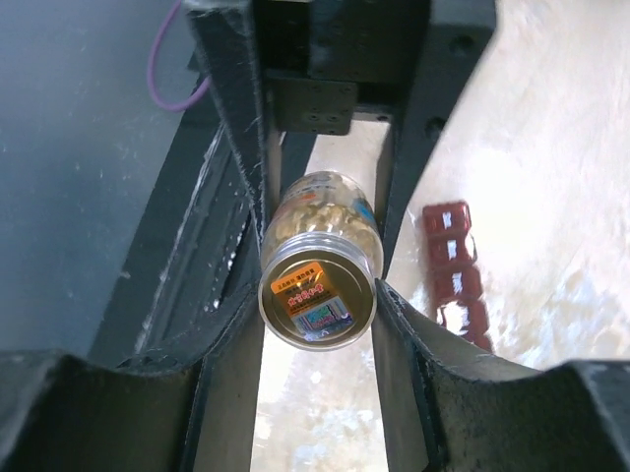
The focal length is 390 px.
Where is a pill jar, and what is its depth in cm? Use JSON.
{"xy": [322, 246], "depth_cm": 12.7}
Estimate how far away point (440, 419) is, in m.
0.064
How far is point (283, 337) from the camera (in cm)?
13.5
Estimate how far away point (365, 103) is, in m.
0.187
